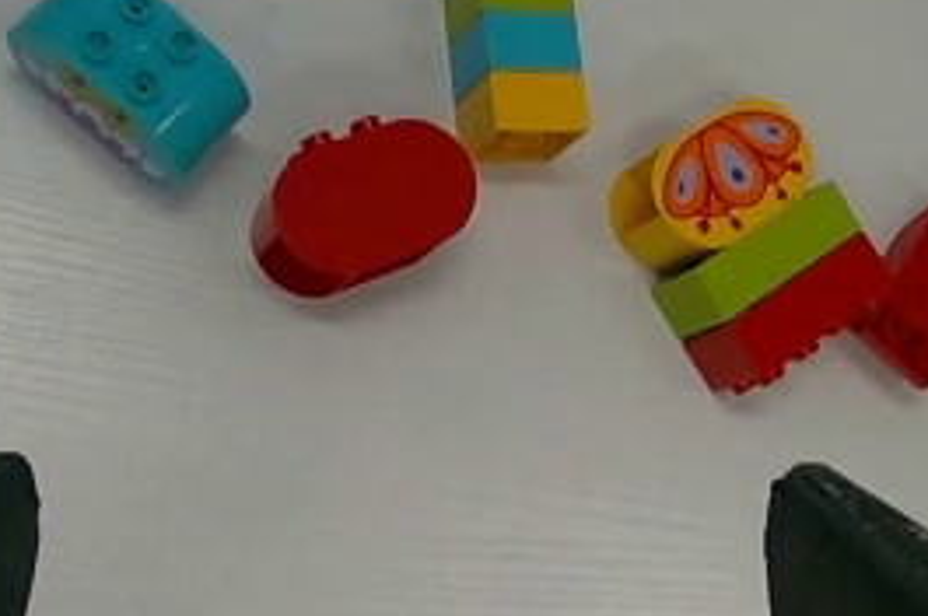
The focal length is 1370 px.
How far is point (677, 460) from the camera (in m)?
0.440
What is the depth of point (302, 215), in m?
0.381
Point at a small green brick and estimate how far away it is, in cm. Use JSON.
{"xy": [716, 292], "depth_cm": 42.2}
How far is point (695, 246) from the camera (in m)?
0.426
